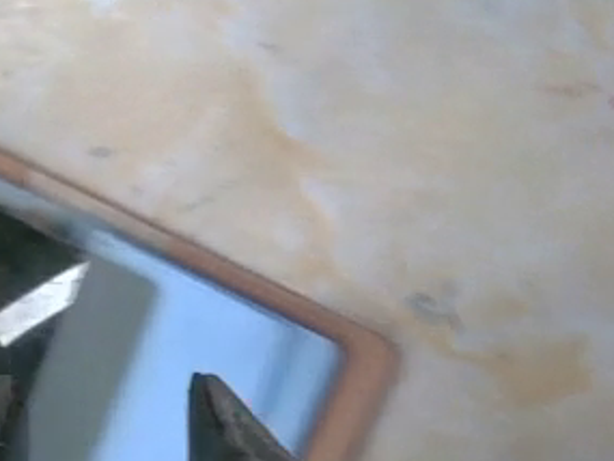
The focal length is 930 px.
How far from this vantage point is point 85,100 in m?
0.230

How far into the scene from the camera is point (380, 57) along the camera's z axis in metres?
0.211

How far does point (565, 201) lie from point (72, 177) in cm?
11.5

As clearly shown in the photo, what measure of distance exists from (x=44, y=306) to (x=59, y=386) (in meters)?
0.020

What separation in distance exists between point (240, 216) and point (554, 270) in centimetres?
6.9

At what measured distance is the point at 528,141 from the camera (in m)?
0.205

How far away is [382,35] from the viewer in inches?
8.32

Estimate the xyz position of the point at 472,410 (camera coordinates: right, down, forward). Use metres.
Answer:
(0.035, 0.039, 0.209)

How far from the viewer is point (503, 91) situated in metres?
0.206

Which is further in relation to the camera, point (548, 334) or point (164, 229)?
point (164, 229)

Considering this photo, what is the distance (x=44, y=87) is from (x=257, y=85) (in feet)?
0.186

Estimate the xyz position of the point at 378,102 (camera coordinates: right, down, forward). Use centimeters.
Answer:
(1.4, -2.8, 21.2)

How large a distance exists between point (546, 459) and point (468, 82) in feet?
0.266

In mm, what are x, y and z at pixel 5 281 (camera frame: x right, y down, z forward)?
(-75, 13, 224)

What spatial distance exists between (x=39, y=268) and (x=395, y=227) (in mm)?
85

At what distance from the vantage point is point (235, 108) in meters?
0.220

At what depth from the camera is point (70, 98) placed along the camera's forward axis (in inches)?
9.08

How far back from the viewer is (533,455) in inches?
8.14

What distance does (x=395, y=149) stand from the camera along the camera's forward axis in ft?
0.694
